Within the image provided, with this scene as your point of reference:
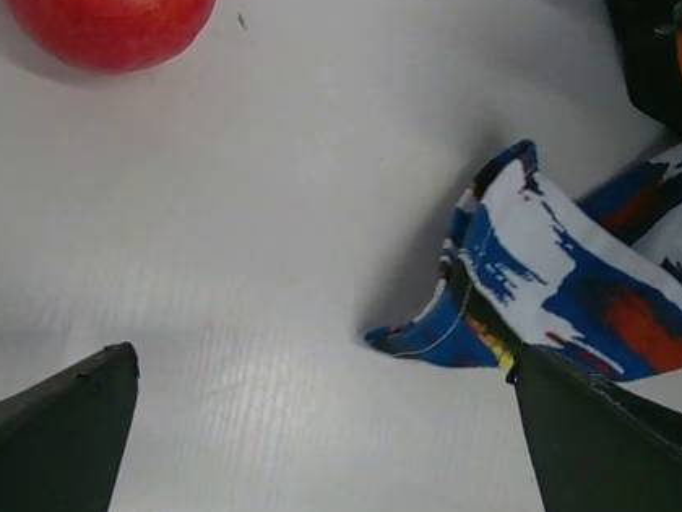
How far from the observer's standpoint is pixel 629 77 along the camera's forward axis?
37.3 cm

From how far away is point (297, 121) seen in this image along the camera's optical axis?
0.912 ft

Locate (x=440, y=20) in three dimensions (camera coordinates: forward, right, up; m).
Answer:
(0.318, 0.049, 0.116)

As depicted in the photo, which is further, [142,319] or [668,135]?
[668,135]

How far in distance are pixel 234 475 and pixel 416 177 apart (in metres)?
0.157

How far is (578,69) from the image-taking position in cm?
35.8

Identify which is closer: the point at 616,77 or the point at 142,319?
the point at 142,319

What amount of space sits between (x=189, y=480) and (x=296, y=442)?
0.153 feet

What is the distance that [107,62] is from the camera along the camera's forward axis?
202 millimetres

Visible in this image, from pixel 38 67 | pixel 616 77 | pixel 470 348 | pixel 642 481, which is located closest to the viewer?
pixel 642 481

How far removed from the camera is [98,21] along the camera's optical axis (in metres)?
0.188

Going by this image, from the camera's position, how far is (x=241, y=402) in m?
0.255

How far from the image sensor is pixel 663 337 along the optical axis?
34.1 centimetres

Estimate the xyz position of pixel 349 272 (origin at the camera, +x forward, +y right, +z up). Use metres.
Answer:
(0.283, 0.004, -0.008)

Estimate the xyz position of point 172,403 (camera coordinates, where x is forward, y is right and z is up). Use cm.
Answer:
(24.3, -6.5, -5.7)

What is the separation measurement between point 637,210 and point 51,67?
306 mm

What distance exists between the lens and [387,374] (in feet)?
0.944

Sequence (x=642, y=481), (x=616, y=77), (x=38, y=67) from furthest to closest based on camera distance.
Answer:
(x=616, y=77)
(x=38, y=67)
(x=642, y=481)

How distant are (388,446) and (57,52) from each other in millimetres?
205

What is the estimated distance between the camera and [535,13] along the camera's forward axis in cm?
34.7

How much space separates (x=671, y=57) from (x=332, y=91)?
0.683ft

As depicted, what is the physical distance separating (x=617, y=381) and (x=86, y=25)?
0.988ft

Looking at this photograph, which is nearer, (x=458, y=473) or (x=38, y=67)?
(x=38, y=67)
